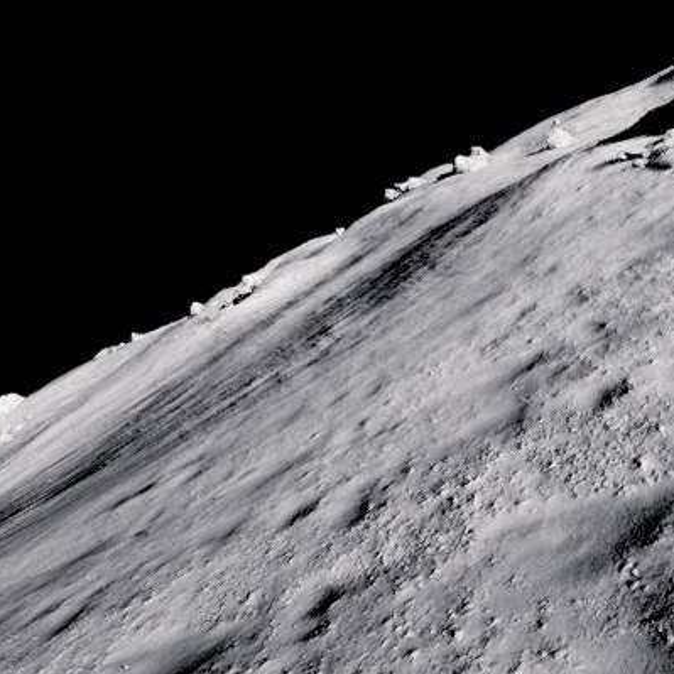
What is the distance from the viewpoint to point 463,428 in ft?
24.6

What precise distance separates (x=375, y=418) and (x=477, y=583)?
475cm

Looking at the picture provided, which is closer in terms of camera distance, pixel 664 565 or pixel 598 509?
pixel 664 565

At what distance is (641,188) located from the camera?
47.1ft

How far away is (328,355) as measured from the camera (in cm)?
1586

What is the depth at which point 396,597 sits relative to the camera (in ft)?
16.5

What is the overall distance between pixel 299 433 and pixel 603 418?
230 inches

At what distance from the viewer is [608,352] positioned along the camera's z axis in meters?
7.57

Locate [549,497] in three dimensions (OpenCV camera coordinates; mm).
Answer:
(2006, 1467, 5393)

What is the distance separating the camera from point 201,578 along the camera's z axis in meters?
6.98

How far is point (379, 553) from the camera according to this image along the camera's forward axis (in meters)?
5.79

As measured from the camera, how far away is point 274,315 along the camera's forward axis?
38.3 m

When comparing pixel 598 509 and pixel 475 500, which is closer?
pixel 598 509

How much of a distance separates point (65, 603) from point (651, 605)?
7.71 meters

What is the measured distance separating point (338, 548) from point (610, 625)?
120 inches

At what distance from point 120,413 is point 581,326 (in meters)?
31.0

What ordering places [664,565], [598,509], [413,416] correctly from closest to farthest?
[664,565], [598,509], [413,416]

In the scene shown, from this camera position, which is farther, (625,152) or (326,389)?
(625,152)

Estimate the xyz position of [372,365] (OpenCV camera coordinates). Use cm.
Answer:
(79, 57, 1237)

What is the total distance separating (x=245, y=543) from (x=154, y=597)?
1.20 m

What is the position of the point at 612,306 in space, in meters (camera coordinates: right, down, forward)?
(4.52, -0.54, 8.92)

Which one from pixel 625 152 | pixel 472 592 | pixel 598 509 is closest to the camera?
pixel 472 592

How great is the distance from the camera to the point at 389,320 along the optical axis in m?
15.7
